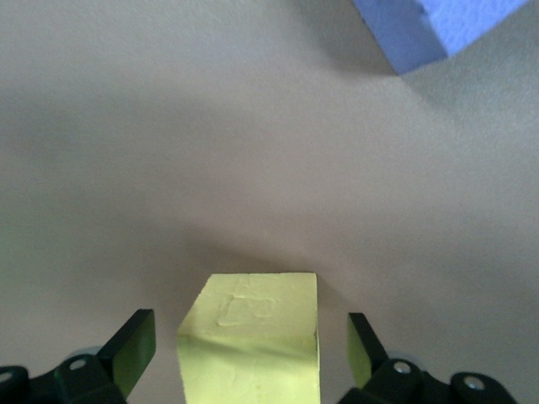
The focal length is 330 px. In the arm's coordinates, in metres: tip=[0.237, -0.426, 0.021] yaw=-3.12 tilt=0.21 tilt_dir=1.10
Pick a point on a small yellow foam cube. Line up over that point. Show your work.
Small yellow foam cube: at (250, 342)
Going straight down, the gripper lands at: (251, 328)
Error right in the picture ≈ 0.005 m
Error up in the picture ≈ 0.016 m (measured parallel to the ground, though from here the point appears below the landing spot)
Picture right, in the arm's axes = (cos(yaw), sin(yaw)) = (cos(-3.12), sin(-3.12)) = (-1.000, -0.022)
Picture up, in the arm's axes = (-sin(yaw), cos(yaw)) = (0.022, -1.000)
Move = error right × picture right + error up × picture up = 0.005 × (-1.000, -0.022) + 0.016 × (0.022, -1.000) = (-0.005, -0.016) m
New position = tip + move = (0.237, -0.426) + (-0.005, -0.016) = (0.232, -0.442) m
Distance to move = √((-0.005)² + (-0.016)²) = 0.017 m
Lined up before the move (within 0.02 m)? 0.017 < 0.02, so yes
